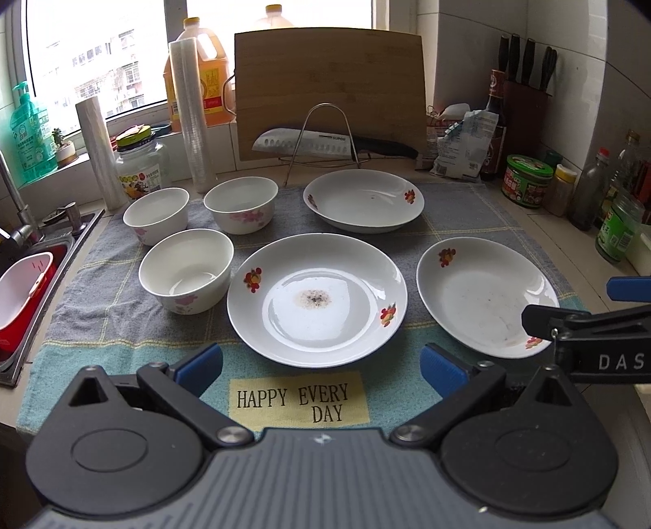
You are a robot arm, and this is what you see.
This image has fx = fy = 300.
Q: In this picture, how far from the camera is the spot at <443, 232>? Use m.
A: 0.424 m
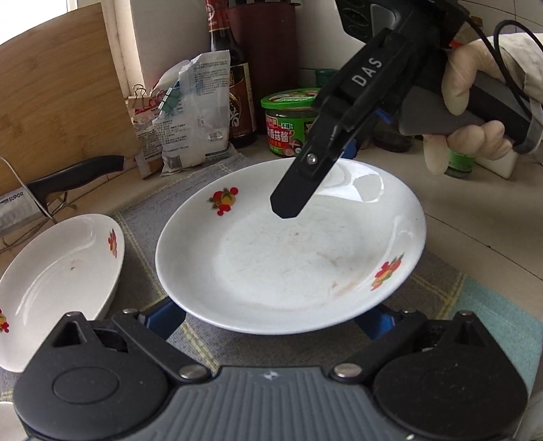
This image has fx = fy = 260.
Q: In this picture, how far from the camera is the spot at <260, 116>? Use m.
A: 0.393 m
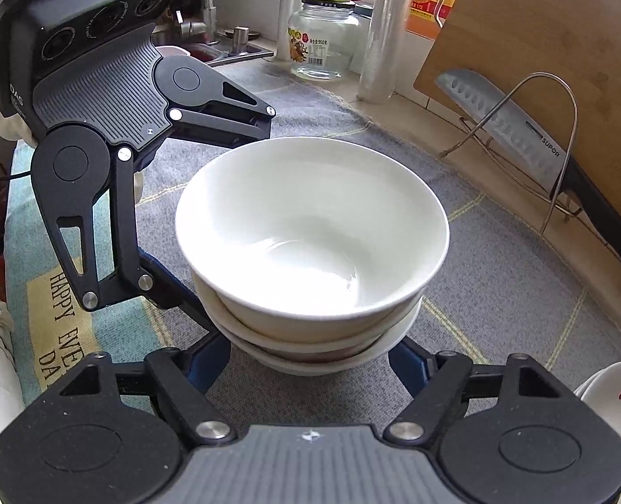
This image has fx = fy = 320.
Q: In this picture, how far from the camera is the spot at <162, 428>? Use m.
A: 0.052 m
